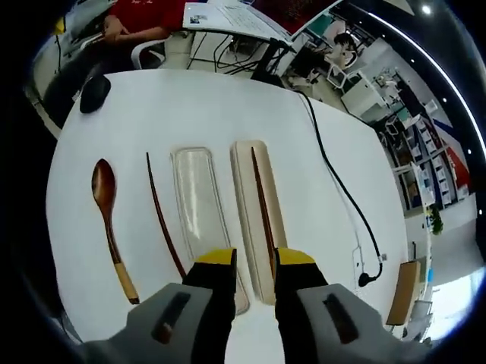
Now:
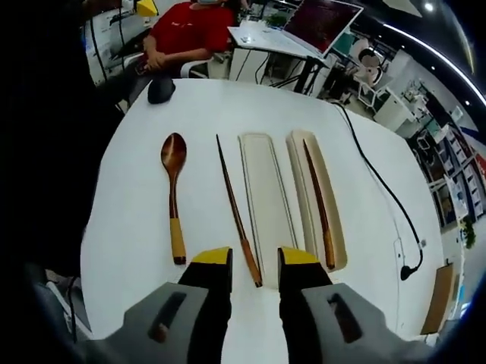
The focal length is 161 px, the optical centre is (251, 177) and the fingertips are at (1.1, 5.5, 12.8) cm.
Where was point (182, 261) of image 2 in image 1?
[136, 302]
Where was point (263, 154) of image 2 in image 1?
[200, 172]
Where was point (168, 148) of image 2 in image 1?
[96, 180]
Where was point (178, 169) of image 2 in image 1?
[109, 206]
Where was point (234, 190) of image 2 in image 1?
[166, 220]
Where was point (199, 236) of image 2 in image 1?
[143, 276]
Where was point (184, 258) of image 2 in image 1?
[137, 299]
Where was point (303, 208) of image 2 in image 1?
[244, 230]
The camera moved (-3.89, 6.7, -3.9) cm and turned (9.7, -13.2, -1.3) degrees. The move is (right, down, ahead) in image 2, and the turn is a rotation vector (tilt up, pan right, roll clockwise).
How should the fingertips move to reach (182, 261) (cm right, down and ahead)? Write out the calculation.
Match in image 1: (136, 302)
Lens distortion: too large to triangulate
Depth by eye ~ 14.9 cm
Right of the camera ~ -7.7 cm
Down from the camera ~ 9.4 cm
From the fingertips = (right, down, depth) - fingertips = (-7.7, 9.4, 14.9) - (1.1, 5.5, 12.8) = (-8.8, 3.9, 2.1) cm
Would the fingertips close on that exact spot? no
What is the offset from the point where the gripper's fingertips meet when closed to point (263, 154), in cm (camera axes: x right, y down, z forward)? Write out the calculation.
Match in image 1: (200, 172)
Lens distortion: small
Corrected for the turn = (200, 172) rotated by (-9.7, 13.2, 1.3) degrees = (238, 198)
Disparity in y = 198 - 154 = 44 px
Pixels from centre = 198 - 177 = 21 px
Depth = (focal length * move down - pixels from centre * move ahead) / disparity = (161 * 6.7 - 21 * (-3.9)) / 44 = (1078.7 - (-81.9)) / 44 = 1160.6 / 44 = 26.4 cm
Right of the camera = (x - centre x) * depth / focal length = (263 - 251) * 26.4 / 161 = 2.0 cm
Down from the camera = (y - centre y) * depth / focal length = (154 - 177) * 26.4 / 161 = -3.8 cm
From the fingertips = (right, down, depth) - fingertips = (2.0, -3.8, 26.4) - (1.1, 5.5, 12.8) = (0.9, -9.3, 13.6) cm
Would the fingertips close on that exact spot? no
